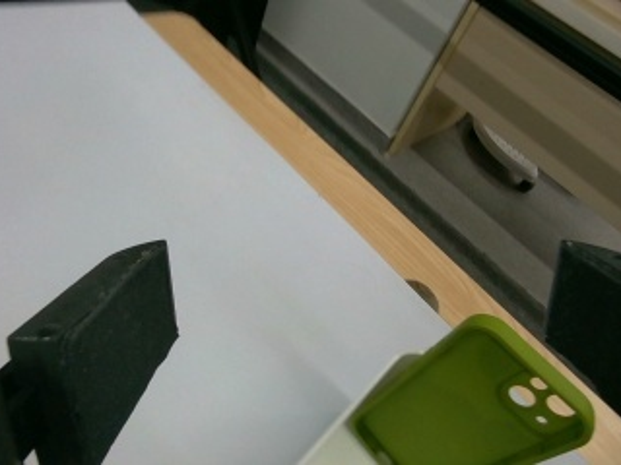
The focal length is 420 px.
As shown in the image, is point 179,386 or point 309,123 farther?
point 309,123

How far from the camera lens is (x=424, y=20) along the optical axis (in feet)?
4.31

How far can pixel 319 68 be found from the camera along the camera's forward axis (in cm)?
166.6

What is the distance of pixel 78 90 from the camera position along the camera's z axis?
44.2 centimetres

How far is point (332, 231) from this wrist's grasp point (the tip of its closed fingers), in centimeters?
31.5

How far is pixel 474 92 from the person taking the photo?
134.6 cm

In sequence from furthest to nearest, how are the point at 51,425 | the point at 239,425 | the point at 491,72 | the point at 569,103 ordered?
1. the point at 491,72
2. the point at 569,103
3. the point at 239,425
4. the point at 51,425

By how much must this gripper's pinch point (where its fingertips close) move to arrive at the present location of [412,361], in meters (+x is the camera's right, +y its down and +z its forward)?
(0.050, 0.072, 0.141)

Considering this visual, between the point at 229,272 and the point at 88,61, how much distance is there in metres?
0.31

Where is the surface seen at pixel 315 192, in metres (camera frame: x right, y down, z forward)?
(0.006, -0.043, 0.455)

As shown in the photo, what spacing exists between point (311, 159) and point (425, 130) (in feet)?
4.40

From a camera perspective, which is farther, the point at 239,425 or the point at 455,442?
the point at 239,425

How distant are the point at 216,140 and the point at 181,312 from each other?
0.693 feet

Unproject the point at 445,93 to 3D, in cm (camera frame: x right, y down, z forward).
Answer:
(46.2, -47.5, 142.6)

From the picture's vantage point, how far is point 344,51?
5.091 feet

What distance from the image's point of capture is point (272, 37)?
5.715 feet

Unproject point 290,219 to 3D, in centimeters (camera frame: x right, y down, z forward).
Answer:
(-2.0, -1.3, 41.9)

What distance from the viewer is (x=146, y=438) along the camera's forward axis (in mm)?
263

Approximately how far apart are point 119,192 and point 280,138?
0.21m

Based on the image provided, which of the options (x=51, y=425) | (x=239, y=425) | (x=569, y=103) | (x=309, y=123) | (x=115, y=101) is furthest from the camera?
(x=309, y=123)

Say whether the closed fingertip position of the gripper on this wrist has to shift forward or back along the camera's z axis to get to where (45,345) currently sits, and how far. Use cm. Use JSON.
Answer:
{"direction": "back", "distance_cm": 5.3}

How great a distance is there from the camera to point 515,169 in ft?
5.66

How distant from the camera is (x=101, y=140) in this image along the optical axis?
1.339 feet

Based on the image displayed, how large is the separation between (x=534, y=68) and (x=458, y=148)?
65.3 centimetres

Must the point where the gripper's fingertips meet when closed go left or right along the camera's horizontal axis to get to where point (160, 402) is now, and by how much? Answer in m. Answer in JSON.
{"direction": "left", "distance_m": 0.110}

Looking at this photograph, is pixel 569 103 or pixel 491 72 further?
pixel 491 72

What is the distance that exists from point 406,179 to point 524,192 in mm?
590
